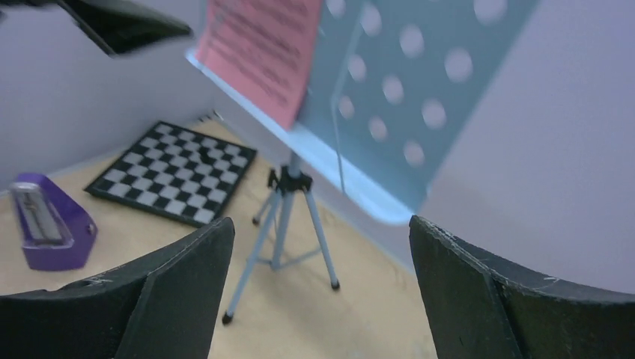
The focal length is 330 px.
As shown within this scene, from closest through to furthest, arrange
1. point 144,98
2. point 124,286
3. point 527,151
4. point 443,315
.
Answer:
1. point 124,286
2. point 443,315
3. point 527,151
4. point 144,98

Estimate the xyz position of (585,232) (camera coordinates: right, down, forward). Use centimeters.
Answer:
(44.6, 8.2, 54.7)

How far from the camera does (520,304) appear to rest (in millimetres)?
66

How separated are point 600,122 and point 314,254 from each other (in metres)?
0.590

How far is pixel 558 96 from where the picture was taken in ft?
1.611

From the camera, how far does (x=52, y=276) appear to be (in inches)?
24.42

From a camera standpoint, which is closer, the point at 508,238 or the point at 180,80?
the point at 508,238

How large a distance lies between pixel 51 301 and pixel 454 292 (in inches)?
3.84

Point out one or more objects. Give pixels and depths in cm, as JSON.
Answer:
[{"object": "purple wedge", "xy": [49, 224], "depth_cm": 57.3}, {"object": "stand", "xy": [419, 97], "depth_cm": 27.0}]

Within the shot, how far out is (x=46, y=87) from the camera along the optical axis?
70.8 centimetres

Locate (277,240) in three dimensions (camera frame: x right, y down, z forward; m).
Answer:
(-0.088, 0.107, 0.620)

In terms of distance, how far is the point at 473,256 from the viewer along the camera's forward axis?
95 mm

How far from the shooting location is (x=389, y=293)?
749 millimetres

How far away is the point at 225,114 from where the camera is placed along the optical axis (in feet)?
3.513

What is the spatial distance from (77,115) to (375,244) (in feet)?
2.655

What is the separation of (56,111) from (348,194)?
79.2cm

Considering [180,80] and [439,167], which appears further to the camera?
[180,80]

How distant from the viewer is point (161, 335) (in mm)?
83
